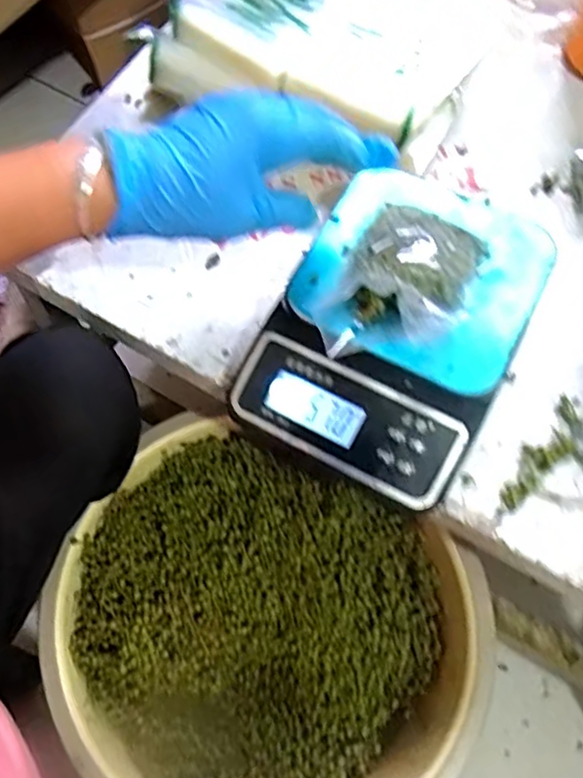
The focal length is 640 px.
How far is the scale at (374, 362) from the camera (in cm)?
41.9
